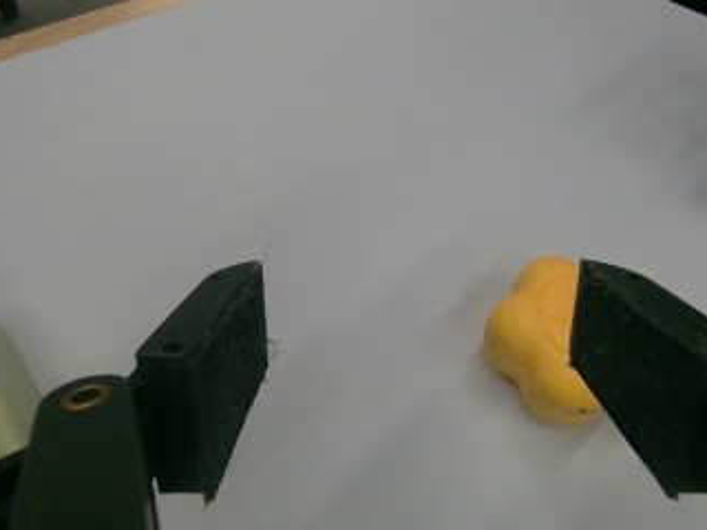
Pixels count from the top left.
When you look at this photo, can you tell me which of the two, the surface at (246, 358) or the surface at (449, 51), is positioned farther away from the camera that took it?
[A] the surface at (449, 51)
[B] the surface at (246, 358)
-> A
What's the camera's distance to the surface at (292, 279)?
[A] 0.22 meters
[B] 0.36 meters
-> A
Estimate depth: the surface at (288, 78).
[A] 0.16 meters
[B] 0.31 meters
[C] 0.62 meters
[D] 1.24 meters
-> B
